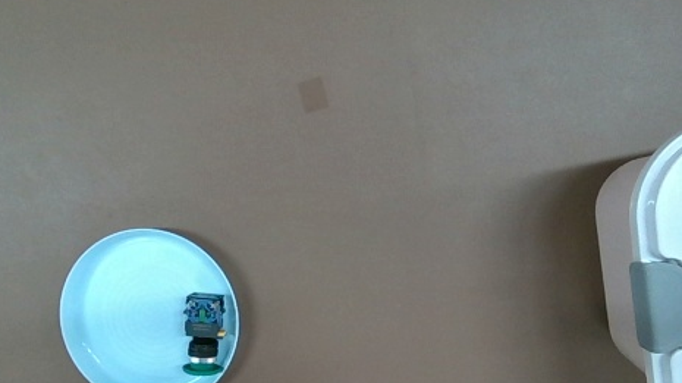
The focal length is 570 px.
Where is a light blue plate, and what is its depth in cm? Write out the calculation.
Position in the image: (119, 304)
Opposite edges: (88, 380), (211, 256)
Size in the image = sqrt((211 - 88)**2 + (380 - 256)**2) = 175 px
Physical size ~ 18.3 cm
Distance = focal length * physical size / size in the image = 570 * 18.3 / 175 = 59.6 cm
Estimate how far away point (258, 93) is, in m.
0.547
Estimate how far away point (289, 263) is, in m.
0.566
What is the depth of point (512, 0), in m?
0.516
